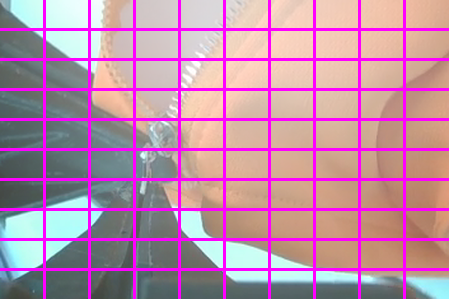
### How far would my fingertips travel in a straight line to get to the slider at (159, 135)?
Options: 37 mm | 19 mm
19 mm

